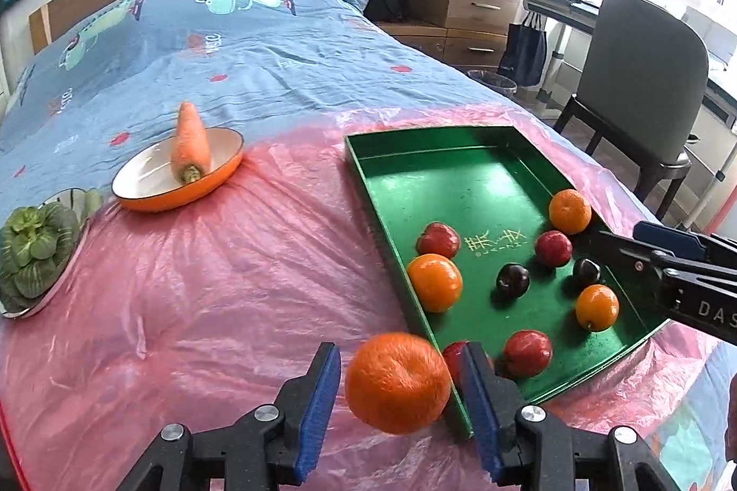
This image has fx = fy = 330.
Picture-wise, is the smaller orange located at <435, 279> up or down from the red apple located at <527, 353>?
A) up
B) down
A

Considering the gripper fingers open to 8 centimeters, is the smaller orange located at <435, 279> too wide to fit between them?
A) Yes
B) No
B

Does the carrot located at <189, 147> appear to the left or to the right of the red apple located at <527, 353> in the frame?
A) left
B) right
A

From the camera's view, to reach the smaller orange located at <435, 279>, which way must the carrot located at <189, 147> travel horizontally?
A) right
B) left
A

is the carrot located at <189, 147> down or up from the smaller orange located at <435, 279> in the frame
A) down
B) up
B

